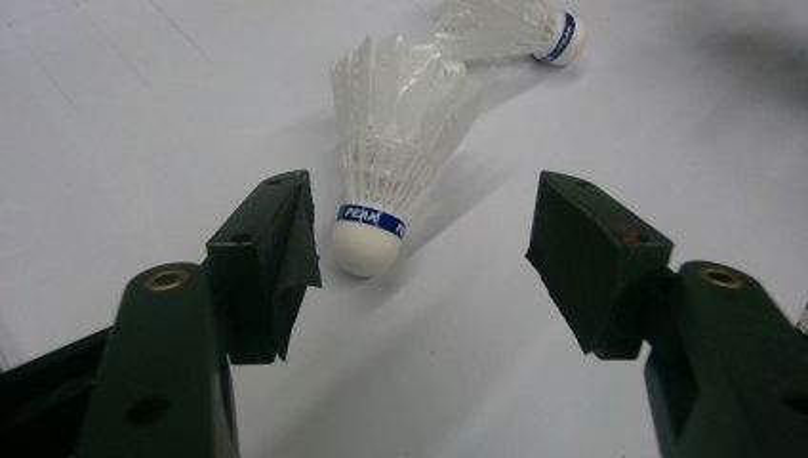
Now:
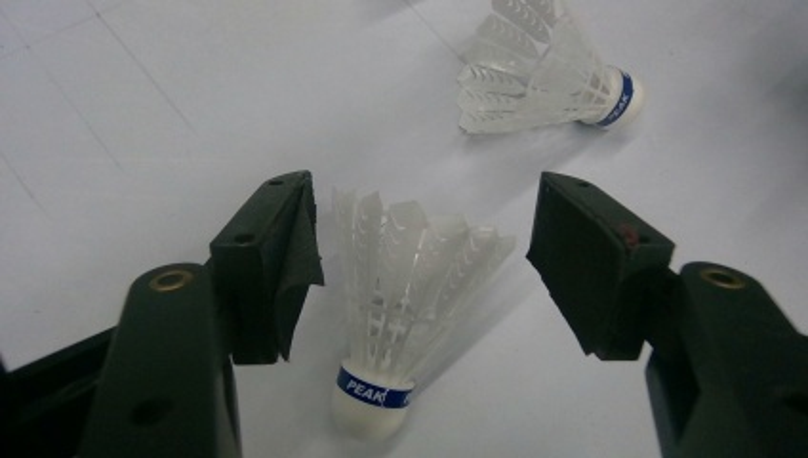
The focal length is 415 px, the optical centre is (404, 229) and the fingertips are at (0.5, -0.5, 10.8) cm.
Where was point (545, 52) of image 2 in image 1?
out of view
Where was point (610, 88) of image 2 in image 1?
[555, 22]
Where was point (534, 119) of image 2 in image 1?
[495, 51]
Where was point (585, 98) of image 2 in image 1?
[536, 33]
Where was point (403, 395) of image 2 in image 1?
[395, 222]
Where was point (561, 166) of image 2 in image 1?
[524, 95]
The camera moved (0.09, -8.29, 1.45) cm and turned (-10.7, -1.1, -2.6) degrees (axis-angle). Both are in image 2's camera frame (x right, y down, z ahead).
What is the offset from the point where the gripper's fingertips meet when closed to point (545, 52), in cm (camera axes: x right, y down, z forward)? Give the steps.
Match in image 1: out of view, so can't triangulate
Depth by eye ≈ 14.2 cm
Right of the camera = (x - centre x) × depth / focal length = (545 - 404) × 14.2 / 415 = 4.8 cm
Down from the camera = (y - centre y) × depth / focal length = (52 - 229) × 14.2 / 415 = -6.1 cm
Offset = (right, down, depth) - fingertips = (4.8, -6.1, 14.2) - (0.5, -0.5, 10.8) = (4.3, -5.6, 3.4) cm
Would the fingertips close on that exact spot? no
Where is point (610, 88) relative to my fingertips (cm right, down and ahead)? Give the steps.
Match in image 1: (555, 22)
Lens distortion: small
With the camera's turn undone = (555, 22) rotated by (10.7, 1.1, 2.6) degrees = (596, -80)
Parallax in y = -80 - 88 = -168 px
Pixels from centre = -80 - 229 = -309 px
Depth = (focal length × move down - pixels from centre × move ahead) / parallax = (415 × (-8.29) - (-309) × 1.45) / (-168) = (-3440.35 - (-448.05)) / (-168) = -2992.3 / (-168) = 17.8 cm
Right of the camera = (x - centre x) × depth / focal length = (610 - 404) × 17.8 / 415 = 8.8 cm
Down from the camera = (y - centre y) × depth / focal length = (88 - 229) × 17.8 / 415 = -6.0 cm
Offset = (right, down, depth) - fingertips = (8.8, -6.0, 17.8) - (0.5, -0.5, 10.8) = (8.3, -5.5, 7.0) cm
Would the fingertips close on that exact spot? no
